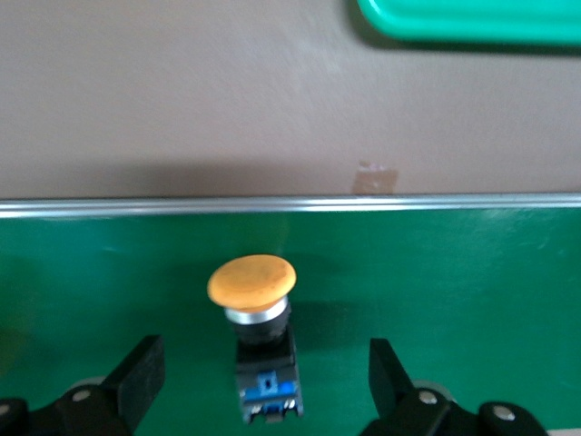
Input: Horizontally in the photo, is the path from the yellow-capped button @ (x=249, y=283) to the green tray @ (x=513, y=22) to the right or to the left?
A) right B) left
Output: A
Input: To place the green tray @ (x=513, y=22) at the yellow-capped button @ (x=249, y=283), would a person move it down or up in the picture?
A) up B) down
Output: B
